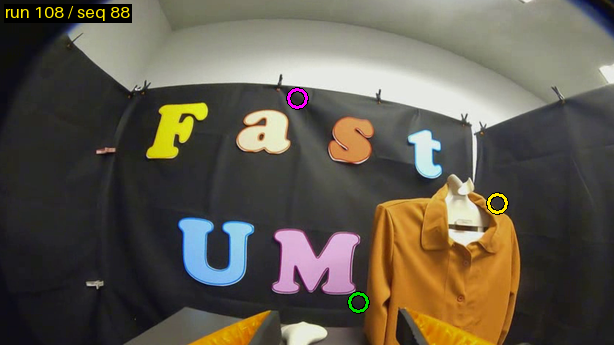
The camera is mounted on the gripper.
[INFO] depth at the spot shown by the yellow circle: 967 millimetres
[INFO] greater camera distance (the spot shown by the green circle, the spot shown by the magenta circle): the spot shown by the magenta circle
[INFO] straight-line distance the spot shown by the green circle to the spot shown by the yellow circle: 937 millimetres
